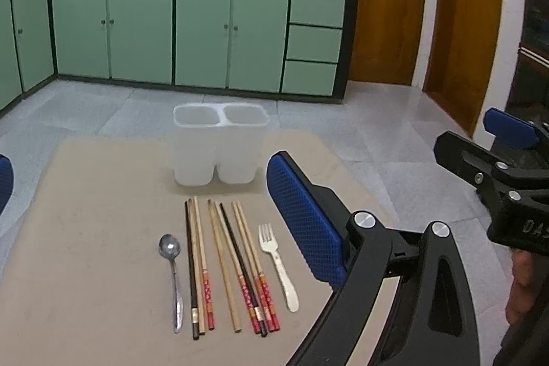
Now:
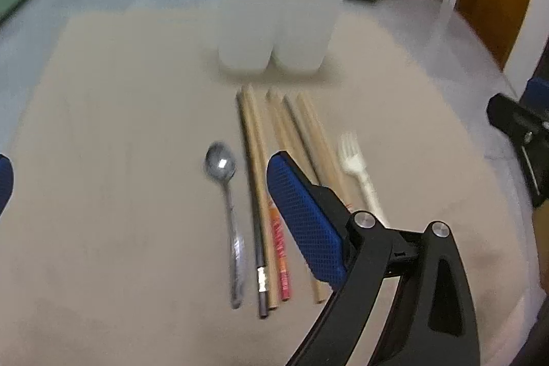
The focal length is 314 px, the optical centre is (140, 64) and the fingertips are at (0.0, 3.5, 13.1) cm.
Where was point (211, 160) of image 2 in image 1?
[163, 244]
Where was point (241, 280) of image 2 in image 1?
[180, 316]
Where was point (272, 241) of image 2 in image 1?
[202, 293]
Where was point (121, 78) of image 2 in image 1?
[101, 190]
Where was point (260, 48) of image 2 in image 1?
[204, 169]
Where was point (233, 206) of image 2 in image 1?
[177, 272]
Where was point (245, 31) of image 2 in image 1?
[191, 157]
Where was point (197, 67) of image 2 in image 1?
[157, 183]
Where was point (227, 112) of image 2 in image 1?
[177, 214]
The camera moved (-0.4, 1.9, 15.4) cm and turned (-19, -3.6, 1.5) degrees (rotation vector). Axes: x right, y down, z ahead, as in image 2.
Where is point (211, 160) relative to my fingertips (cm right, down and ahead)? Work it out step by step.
Same point in image 1: (163, 244)
Lens distortion: too large to triangulate
Depth: about 27.4 cm
Right of the camera: about 6.5 cm
Down from the camera: about 8.8 cm
Offset = (right, down, depth) - fingertips = (6.5, 8.8, 27.4) - (0.0, 3.5, 13.1) = (6.5, 5.3, 14.3) cm
Would the fingertips close on that exact spot? no
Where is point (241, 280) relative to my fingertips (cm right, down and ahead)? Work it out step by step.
Same point in image 1: (180, 316)
Lens distortion: too large to triangulate
Depth: about 18.1 cm
Right of the camera: about 7.4 cm
Down from the camera: about 15.8 cm
Offset = (right, down, depth) - fingertips = (7.4, 15.8, 18.1) - (0.0, 3.5, 13.1) = (7.4, 12.3, 5.0) cm
Would the fingertips close on that exact spot? no
